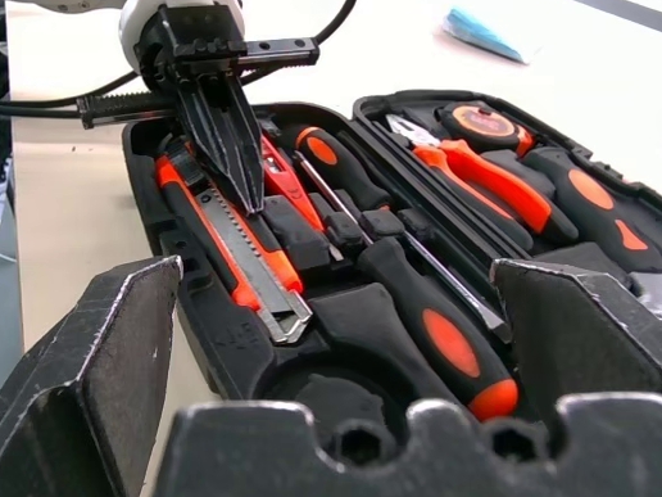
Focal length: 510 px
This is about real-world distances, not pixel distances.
Query: Between point x=69, y=260 and point x=543, y=316, what's the distance?
Result: 21.4 cm.
Query: For the log: distance between point x=239, y=50 and point x=599, y=195?
Result: 21.5 cm.
Query: Estimate the distance between the camera and point x=239, y=50.
Result: 23.1 cm.
Query: Range to point x=599, y=195?
Result: 29.8 cm.
Query: Depth reading at point x=543, y=316?
Result: 8.6 cm.
Query: Determine the distance from point x=276, y=480 to point x=459, y=121.
Result: 34.6 cm.
Query: Hey, which is nearer the camera, point x=69, y=260 or point x=276, y=480?
Result: Point x=276, y=480.
